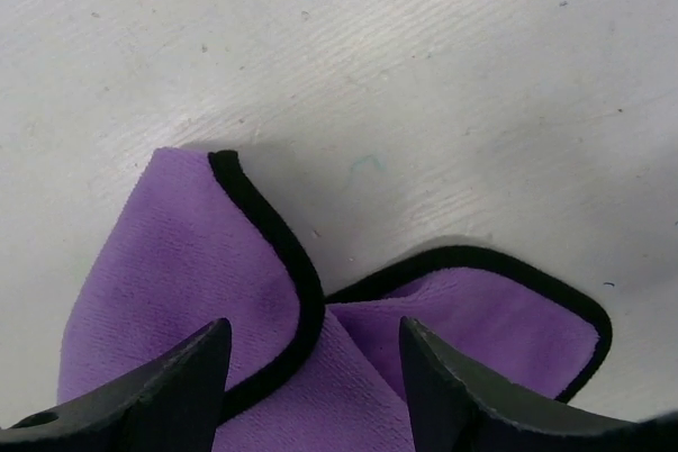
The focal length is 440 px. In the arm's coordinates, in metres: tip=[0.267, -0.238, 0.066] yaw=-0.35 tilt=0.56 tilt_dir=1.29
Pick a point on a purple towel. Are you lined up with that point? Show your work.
Purple towel: at (314, 440)
Where the gripper would land: (319, 308)
Offset right in the picture ≈ -0.003 m
Offset up in the picture ≈ -0.054 m
Picture right, in the arm's axes = (cos(yaw), sin(yaw)) = (cos(-0.35), sin(-0.35)) = (0.939, -0.343)
Picture up, in the arm's axes = (-sin(yaw), cos(yaw)) = (0.343, 0.939)
Move = offset right · picture right + offset up · picture up = -0.003 · (0.939, -0.343) + (-0.054) · (0.343, 0.939) = (-0.021, -0.050) m
Goal = tip + move = (0.267, -0.238) + (-0.021, -0.050) = (0.246, -0.288) m
Distance to move = √((-0.021)² + (-0.050)²) = 0.054 m
Lined up (within 0.02 m)? 0.054 ≥ 0.02, so no
